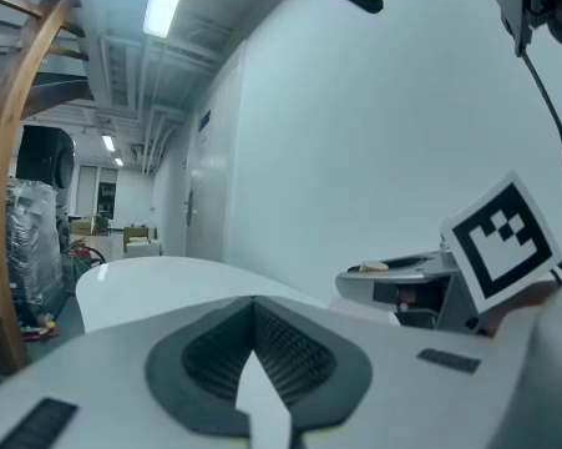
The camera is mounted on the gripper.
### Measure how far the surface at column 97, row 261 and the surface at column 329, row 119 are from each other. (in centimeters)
235.6 cm

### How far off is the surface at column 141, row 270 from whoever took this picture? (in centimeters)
52.4 cm

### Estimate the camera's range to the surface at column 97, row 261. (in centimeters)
142.9 cm

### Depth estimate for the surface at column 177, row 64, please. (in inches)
43.9 in

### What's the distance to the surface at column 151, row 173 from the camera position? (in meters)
3.202 m

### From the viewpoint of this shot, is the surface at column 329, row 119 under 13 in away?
No

